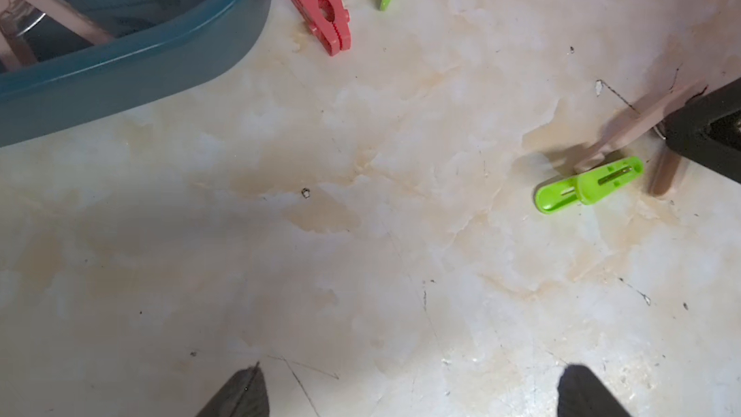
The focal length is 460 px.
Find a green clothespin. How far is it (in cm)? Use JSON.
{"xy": [584, 188], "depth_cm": 19.6}
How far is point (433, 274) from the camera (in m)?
0.18
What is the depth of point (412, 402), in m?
0.17
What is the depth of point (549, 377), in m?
0.18
